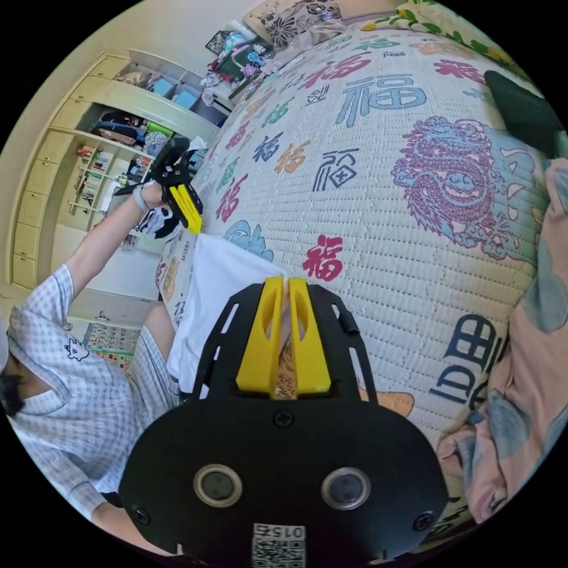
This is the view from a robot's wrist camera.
<question>Measure the straight-line distance from the surface at <281, 176> to the surface at <267, 194>.
A. 2.5 inches B. 1.3 inches</question>
<answer>B</answer>
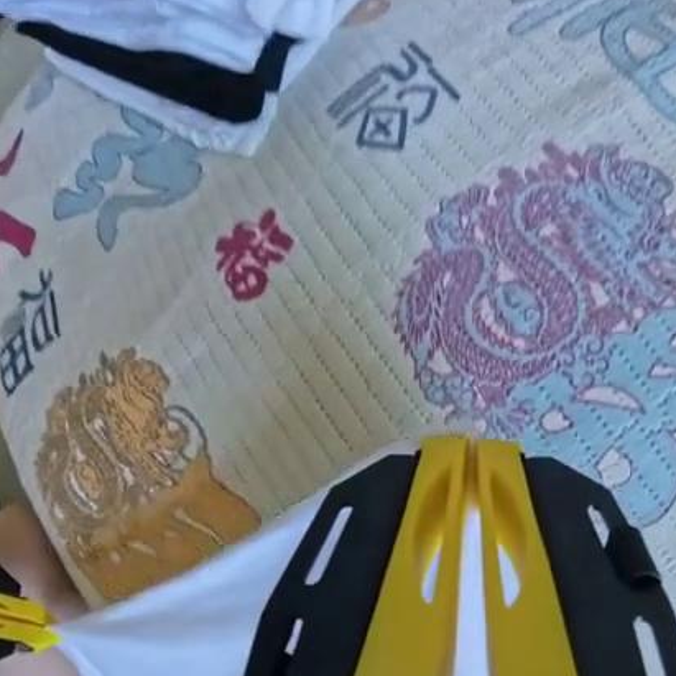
<question>Measure the straight-line distance from the surface at <533, 89> to the surface at <310, 283>.
A. 5.3 inches B. 2.6 inches</question>
<answer>A</answer>
